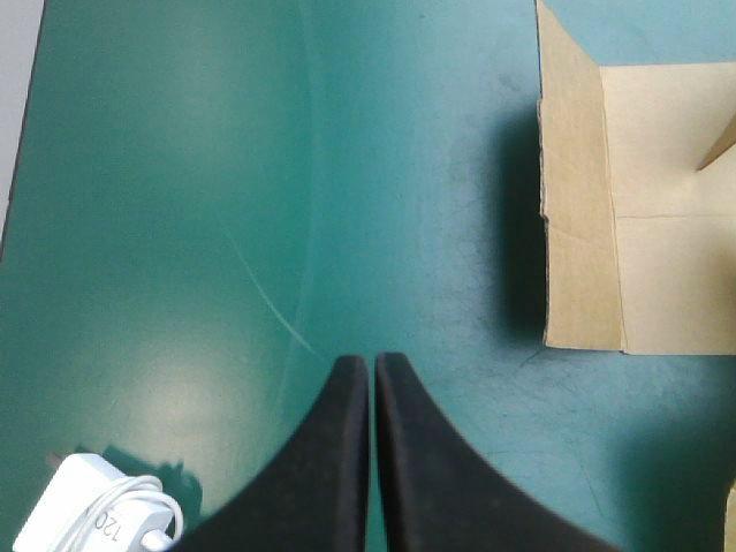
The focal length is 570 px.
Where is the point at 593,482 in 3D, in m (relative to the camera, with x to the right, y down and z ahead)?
(0.122, 0.111, 0.317)

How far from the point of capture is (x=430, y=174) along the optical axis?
344 mm

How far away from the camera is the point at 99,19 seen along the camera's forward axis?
0.362 meters

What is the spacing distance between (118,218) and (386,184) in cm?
16.3

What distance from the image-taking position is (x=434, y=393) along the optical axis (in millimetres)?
325

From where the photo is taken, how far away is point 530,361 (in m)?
0.326

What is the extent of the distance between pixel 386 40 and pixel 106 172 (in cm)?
19.2

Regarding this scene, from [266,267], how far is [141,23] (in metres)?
0.181

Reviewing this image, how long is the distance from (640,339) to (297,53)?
26.4 centimetres

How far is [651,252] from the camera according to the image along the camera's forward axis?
12.62 inches

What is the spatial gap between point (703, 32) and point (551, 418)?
10.00 inches

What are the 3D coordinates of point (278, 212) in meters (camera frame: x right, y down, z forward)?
(-0.054, -0.038, 0.342)

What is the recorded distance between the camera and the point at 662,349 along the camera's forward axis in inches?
12.48

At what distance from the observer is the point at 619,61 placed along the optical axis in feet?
1.141

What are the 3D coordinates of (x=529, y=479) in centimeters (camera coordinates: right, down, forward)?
(8.7, 11.0, 31.8)

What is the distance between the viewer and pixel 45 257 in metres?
0.342

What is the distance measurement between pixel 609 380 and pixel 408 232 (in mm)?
140

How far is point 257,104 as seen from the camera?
352 mm
